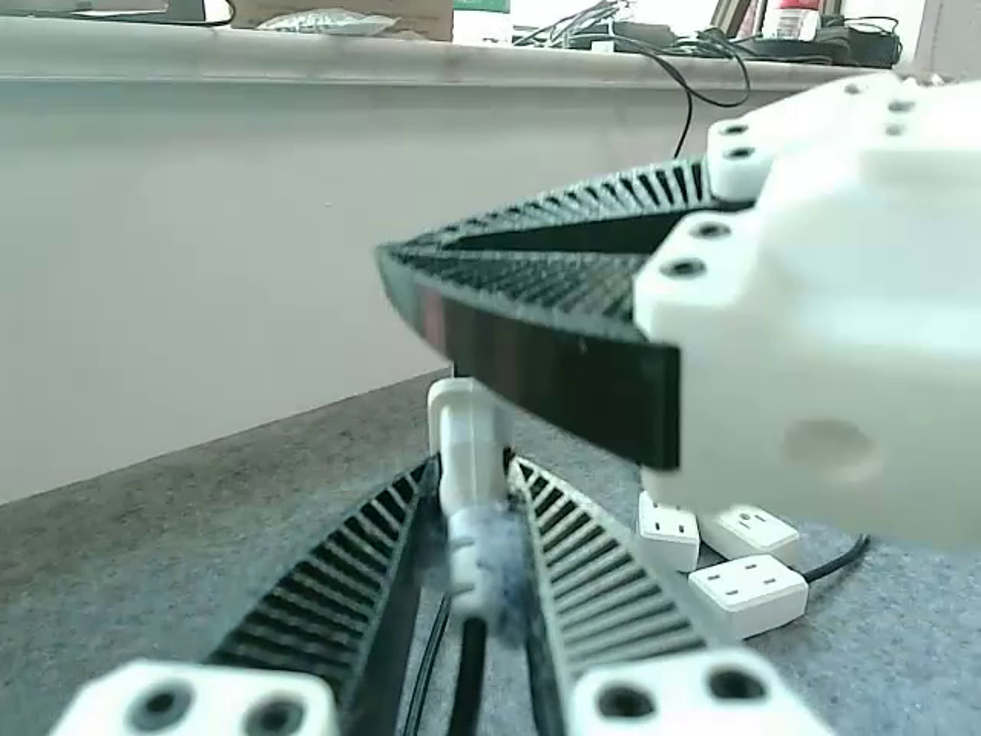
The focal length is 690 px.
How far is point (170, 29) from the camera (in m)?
0.360
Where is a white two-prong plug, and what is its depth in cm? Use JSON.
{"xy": [738, 532], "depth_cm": 35.3}
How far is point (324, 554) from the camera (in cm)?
10.1
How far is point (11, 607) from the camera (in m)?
0.329
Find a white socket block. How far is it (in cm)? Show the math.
Position in the image: (754, 591)
Edges: (740, 558), (764, 631)
Size in pixels = sqrt((764 - 740)^2 + (631 - 558)^2) = 77 px
Actual size: about 3.4 cm
Distance = focal length * actual size / size in pixels = 690 * 3.4 / 77 = 30.5 cm
